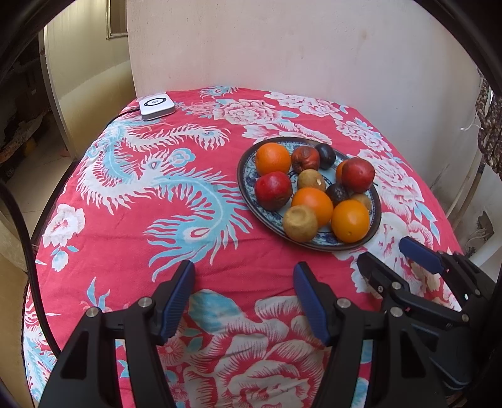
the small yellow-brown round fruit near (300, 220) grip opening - 23 millimeters
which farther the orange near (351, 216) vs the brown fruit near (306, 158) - the brown fruit
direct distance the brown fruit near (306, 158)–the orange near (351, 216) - 73 millimeters
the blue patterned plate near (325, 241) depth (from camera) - 139 millimeters
